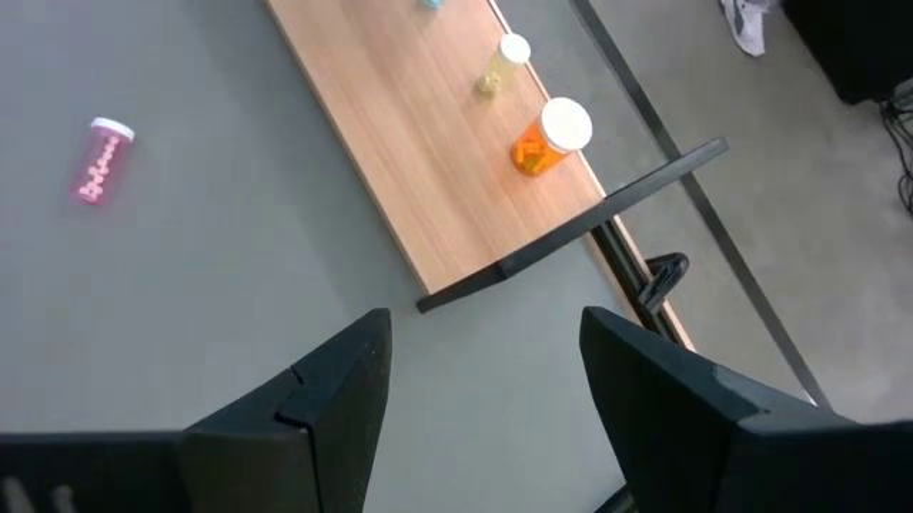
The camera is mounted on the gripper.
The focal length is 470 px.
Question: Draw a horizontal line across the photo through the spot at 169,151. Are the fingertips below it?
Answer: Yes

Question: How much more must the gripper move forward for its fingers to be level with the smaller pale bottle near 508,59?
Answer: 0.304 m

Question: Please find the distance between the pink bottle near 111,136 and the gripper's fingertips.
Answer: 0.381 m

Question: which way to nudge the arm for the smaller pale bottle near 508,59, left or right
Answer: Right

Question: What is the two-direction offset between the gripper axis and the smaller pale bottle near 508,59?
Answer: Right: 0.032 m; up: 0.071 m

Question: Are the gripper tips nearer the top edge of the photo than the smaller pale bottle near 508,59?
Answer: No

